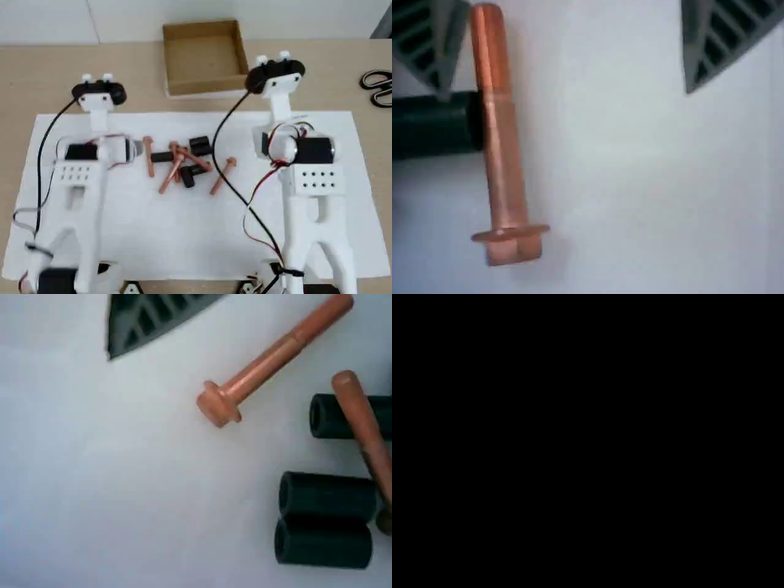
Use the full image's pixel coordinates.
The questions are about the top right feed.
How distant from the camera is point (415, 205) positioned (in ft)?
0.634

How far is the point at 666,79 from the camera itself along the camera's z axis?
0.658 feet

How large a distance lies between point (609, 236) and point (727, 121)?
114mm

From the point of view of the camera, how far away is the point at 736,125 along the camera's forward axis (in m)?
0.200

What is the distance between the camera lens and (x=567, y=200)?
196mm

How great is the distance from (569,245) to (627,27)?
15.5 cm

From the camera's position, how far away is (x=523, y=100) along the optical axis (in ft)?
0.649

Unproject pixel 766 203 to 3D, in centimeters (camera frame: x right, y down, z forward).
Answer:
(12.2, 3.9, 19.8)

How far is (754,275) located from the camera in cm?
19.5

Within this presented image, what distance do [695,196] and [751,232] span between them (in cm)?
4.5

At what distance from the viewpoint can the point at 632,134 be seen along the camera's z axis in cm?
19.9

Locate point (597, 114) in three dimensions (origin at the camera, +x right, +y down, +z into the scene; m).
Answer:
(0.006, -0.023, 0.199)

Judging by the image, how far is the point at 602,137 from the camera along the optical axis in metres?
0.199

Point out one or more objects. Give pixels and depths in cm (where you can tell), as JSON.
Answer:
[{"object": "sleeve", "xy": [427, 125], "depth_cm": 16.0}, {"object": "bolt", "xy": [500, 134]}]
